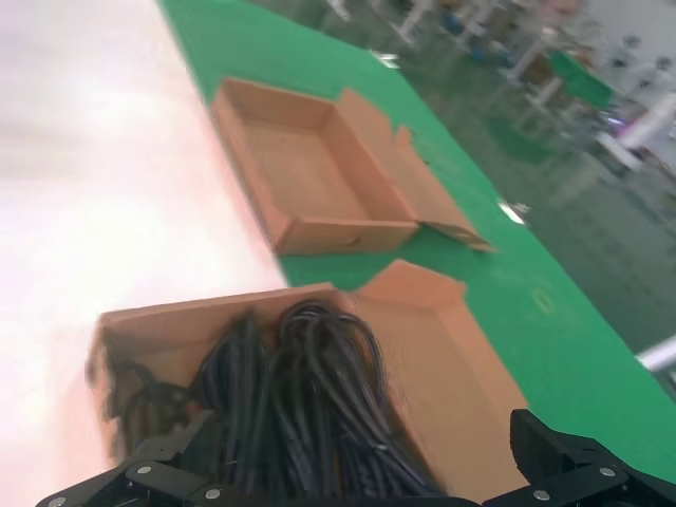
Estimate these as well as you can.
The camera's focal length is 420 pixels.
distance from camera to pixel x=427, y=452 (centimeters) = 28.8
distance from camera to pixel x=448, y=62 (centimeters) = 431.1
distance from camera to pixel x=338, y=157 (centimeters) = 59.1
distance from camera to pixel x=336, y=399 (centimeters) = 27.5
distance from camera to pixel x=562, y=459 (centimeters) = 11.0
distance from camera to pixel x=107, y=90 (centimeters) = 45.4
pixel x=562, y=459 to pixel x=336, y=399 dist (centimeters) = 18.1
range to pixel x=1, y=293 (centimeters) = 27.0
